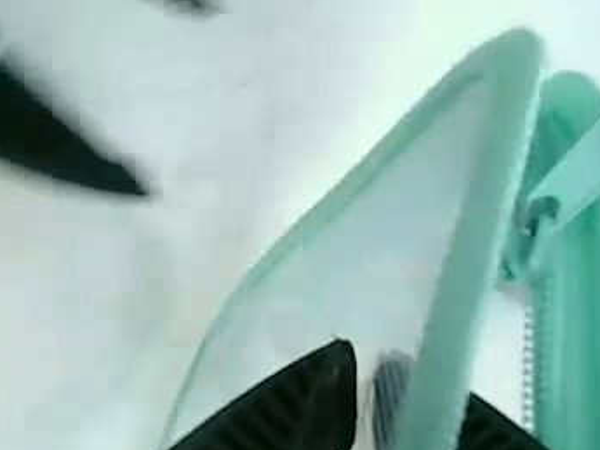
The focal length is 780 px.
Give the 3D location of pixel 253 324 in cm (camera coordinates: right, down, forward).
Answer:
(-1.8, 3.8, 30.3)

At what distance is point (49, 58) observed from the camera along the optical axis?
29.4 centimetres

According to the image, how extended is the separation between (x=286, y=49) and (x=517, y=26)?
13.6cm

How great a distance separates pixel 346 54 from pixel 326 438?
257mm

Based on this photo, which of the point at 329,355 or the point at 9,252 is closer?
the point at 329,355

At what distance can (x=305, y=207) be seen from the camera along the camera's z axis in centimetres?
34.4

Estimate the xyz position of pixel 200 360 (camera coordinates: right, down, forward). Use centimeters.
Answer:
(-3.9, 5.5, 32.0)

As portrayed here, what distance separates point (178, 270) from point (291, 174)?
0.06 metres

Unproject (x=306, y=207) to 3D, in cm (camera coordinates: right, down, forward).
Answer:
(0.3, -0.8, 34.4)

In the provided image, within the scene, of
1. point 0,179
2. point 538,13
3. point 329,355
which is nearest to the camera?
point 329,355

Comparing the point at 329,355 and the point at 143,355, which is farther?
the point at 143,355

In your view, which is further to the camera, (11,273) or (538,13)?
(538,13)

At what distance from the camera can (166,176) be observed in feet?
1.03

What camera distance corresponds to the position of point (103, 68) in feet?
0.99

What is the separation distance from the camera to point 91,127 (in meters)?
0.30

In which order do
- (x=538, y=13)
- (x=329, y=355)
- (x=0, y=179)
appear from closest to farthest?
(x=329, y=355) < (x=0, y=179) < (x=538, y=13)

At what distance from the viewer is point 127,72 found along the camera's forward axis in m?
0.31

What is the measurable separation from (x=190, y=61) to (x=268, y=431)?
0.757 ft

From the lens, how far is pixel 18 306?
29.0 cm

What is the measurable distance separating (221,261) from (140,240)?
34mm

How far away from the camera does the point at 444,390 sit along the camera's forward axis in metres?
0.11

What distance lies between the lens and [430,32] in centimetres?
37.5

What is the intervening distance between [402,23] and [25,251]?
192 millimetres
